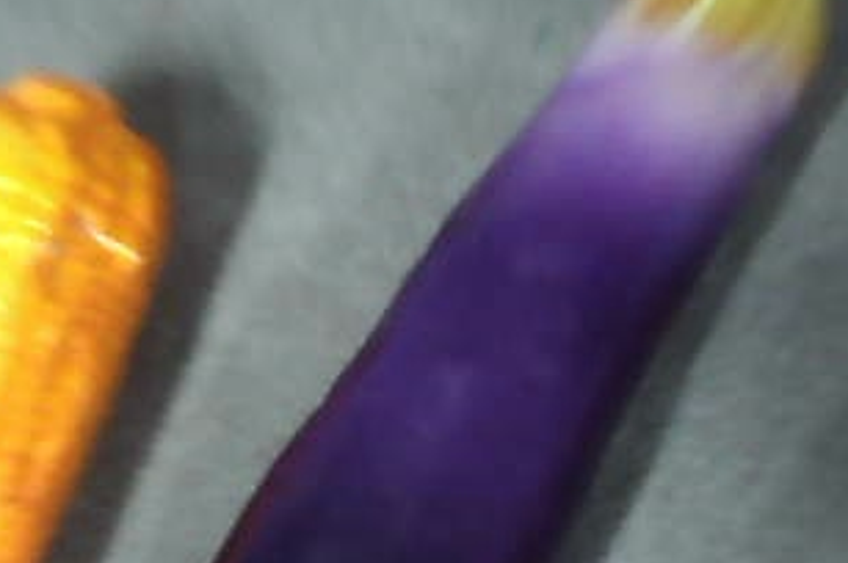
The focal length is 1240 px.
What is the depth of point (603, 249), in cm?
18.7
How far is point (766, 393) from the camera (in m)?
0.209
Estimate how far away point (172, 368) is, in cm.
24.5
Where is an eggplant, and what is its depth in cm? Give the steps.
Pixel: (476, 434)
Edges: (374, 329), (599, 452)
Span in the image = sqrt((599 - 374)**2 + (452 - 329)**2) = 256 px
Real span ~ 4.1 cm
Depth = focal length * real span / span in the image = 1240 * 4.1 / 256 = 19.9 cm
